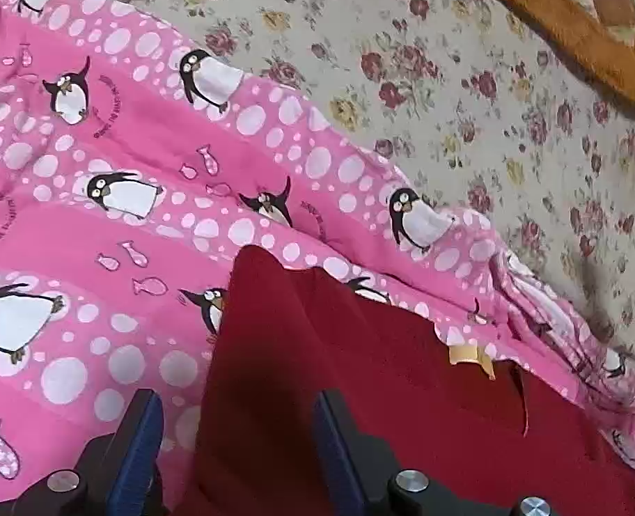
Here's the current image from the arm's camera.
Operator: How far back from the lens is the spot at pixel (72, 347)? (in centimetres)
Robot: Close to 16.4 centimetres.
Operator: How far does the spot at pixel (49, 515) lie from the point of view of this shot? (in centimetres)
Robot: 5.5 centimetres from the camera.
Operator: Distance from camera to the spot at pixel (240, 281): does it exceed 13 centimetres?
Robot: Yep.
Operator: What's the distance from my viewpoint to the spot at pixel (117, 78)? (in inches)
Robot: 11.4 inches.
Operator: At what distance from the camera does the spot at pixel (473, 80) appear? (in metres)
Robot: About 0.356 metres from the camera.
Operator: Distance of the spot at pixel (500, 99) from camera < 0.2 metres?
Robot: Nope.
